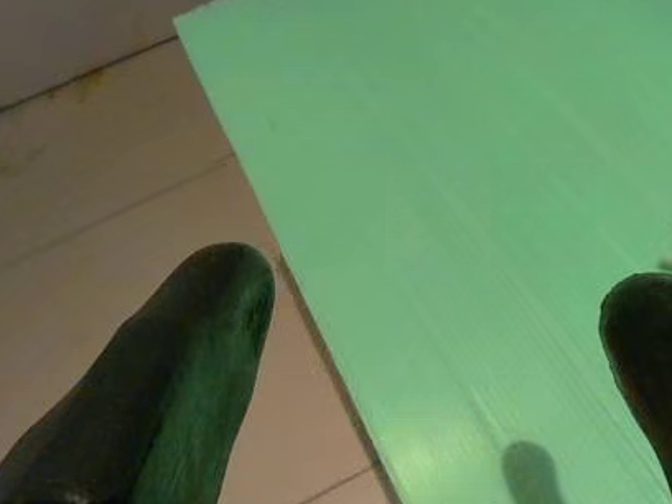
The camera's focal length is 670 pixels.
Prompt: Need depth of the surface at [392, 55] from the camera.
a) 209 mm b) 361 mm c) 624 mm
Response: b

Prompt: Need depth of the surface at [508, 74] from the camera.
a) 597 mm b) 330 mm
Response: b

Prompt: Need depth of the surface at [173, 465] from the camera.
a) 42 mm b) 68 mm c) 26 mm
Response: b

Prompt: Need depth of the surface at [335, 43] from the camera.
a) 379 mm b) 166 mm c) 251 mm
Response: a

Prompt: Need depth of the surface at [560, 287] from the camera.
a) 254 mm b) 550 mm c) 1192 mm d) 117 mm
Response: a

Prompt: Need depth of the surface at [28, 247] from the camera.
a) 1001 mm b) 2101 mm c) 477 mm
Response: a

